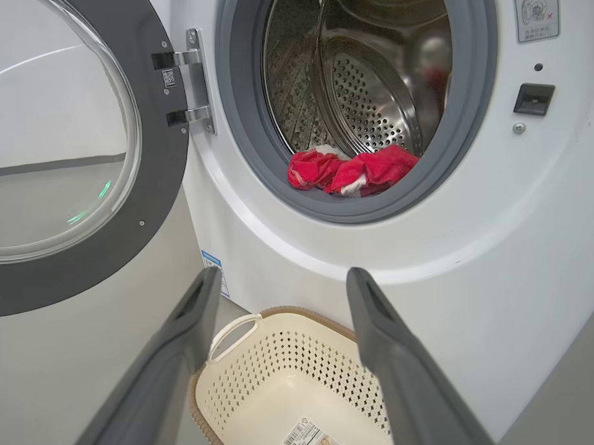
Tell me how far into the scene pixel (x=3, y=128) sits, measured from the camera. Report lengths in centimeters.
34.3 centimeters

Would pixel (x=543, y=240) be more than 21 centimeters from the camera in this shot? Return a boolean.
true

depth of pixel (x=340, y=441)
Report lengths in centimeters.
46.4 centimeters

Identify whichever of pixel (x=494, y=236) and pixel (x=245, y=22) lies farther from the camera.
pixel (x=245, y=22)

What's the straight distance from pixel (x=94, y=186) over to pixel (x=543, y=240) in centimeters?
51.8 centimeters

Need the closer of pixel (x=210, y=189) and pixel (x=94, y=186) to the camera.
pixel (x=94, y=186)

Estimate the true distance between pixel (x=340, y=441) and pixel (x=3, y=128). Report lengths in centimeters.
61.9 centimeters

